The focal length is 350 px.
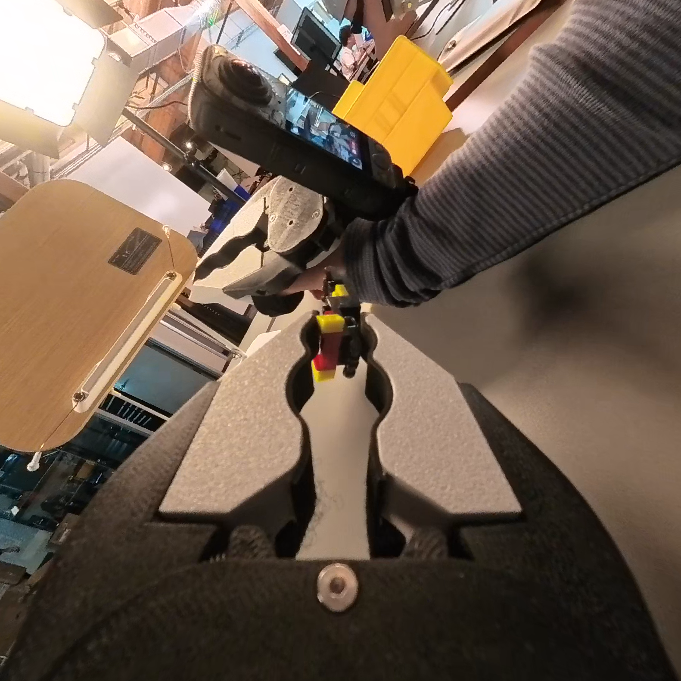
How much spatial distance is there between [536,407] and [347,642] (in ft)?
0.404

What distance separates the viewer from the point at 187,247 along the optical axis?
1.726 feet

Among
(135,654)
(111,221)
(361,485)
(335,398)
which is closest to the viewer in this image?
(135,654)

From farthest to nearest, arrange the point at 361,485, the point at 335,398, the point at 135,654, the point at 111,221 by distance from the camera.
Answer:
the point at 111,221
the point at 335,398
the point at 361,485
the point at 135,654

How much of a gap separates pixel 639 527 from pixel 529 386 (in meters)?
0.061

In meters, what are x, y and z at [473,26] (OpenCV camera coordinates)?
(0.188, -0.446, 0.508)

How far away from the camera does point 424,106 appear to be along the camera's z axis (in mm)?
403

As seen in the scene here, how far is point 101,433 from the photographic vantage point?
4.373m

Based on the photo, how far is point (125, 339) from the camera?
0.440 m

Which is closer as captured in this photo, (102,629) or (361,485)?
(102,629)

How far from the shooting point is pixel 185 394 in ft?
14.619

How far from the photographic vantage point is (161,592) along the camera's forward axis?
49mm

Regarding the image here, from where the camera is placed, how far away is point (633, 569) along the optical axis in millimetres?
91

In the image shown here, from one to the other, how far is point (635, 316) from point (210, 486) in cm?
15.3

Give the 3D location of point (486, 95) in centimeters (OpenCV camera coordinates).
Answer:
(16.0, -26.8, 39.0)

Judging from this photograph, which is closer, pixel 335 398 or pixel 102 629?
pixel 102 629

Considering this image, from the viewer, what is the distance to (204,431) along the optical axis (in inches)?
3.13

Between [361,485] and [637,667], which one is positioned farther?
[361,485]

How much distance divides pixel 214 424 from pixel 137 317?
17.34 inches

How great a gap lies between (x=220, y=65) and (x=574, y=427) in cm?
20.8

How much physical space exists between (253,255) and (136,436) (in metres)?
5.008

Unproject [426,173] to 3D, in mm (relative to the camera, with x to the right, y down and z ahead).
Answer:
(97, -190, 401)

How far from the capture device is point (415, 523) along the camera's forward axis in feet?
0.223
